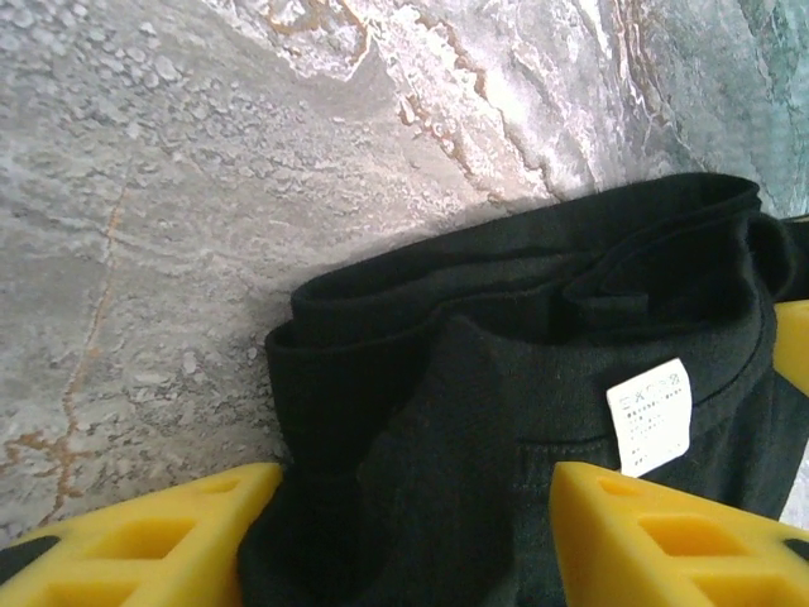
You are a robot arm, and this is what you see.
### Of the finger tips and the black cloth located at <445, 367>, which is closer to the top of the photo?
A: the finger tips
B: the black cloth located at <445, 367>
B

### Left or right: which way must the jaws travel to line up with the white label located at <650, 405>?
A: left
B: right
B

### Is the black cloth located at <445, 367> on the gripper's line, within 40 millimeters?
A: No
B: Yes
B

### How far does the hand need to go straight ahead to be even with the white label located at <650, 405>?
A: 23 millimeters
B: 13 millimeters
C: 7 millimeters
A

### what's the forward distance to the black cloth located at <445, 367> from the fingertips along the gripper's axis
7 millimeters

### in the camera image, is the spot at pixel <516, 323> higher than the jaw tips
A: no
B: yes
B

